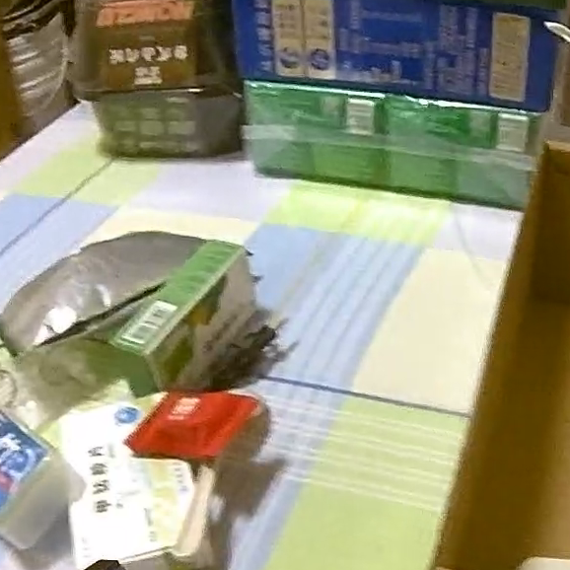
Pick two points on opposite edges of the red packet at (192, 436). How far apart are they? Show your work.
Real span ≈ 3.8 cm
Opposite edges: (192, 461), (193, 392)
Apparent span = √((193 − 192)² + (461 − 392)²) = 69 px
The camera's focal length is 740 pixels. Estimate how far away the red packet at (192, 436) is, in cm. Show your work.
Depth = focal length × real span ÷ apparent span = 740 × 3.8 ÷ 69 = 40.8 cm
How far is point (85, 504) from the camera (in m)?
0.377
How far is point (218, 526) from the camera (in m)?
0.399
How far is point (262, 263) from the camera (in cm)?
57.8
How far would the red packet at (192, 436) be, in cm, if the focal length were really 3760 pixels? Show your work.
Depth = focal length × real span ÷ apparent span = 3760 × 3.8 ÷ 69 = 207.1 cm
